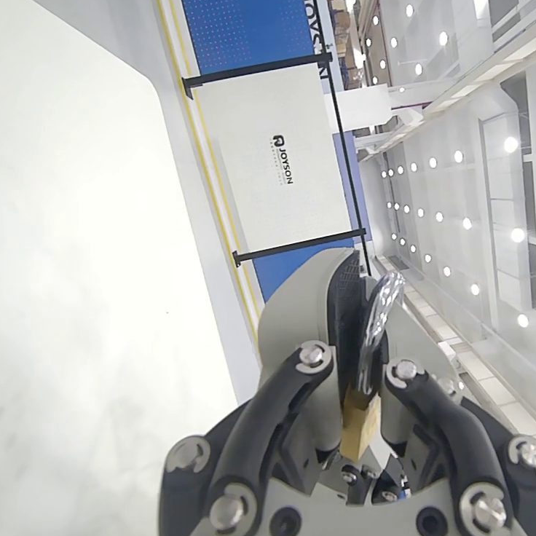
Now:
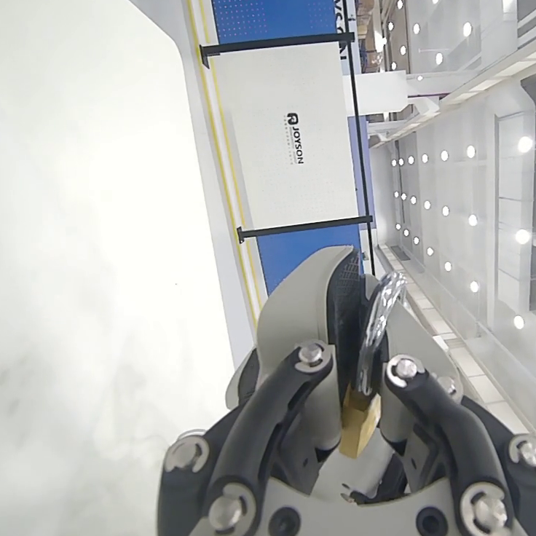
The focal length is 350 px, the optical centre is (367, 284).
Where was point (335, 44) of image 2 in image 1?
[314, 65]
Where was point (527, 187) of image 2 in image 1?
[517, 186]
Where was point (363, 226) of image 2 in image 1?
[357, 239]
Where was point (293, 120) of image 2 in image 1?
[279, 142]
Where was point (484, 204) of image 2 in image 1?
[477, 206]
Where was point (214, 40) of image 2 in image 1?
[195, 71]
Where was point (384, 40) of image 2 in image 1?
[364, 56]
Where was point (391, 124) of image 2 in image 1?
[378, 137]
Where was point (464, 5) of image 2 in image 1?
[438, 15]
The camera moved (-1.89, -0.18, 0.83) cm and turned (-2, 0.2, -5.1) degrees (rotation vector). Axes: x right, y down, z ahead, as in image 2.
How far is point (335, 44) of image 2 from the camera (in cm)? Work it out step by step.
Same point in image 1: (314, 65)
Lens distortion: too large to triangulate
Depth ~ 251.3 cm
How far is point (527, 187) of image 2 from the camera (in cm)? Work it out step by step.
Same point in image 1: (517, 186)
Lens distortion: small
Without the rotation = (517, 186) rotated by (2, -0.2, 5.1) degrees = (526, 187)
Shift in x = 526 - 527 = -1 px, too small to triangulate
Depth ~ 531.8 cm
